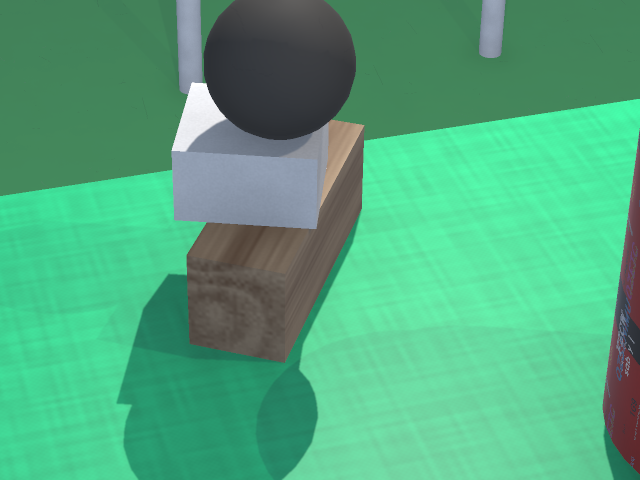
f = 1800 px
Give an estimate of the distance between the ball at 279,66 and the block at 244,171. Answer in inches.
Answer:
1.5
Give an estimate of the distance between the point at 355,182 and the point at 155,133. Answer in inches.
Answer:
60.3
Give an estimate of the distance between the point at 241,340 and the point at 353,98. Answer in inches.
Answer:
64.9
Give an estimate of the distance between the point at 253,350 and the point at 401,417. Answer in inches.
Answer:
1.9
How much distance separates the camera from the block at 244,171 in inches?
Answer:
20.0
The ball at 279,66 — depth in inches?
Answer:
19.1
Which is nearest the camera out of the point at 401,417 and the point at 155,133?
Answer:
point at 401,417
Which of the point at 430,433 or the point at 353,98 is the shorter distance from the camera?
Answer:
point at 430,433
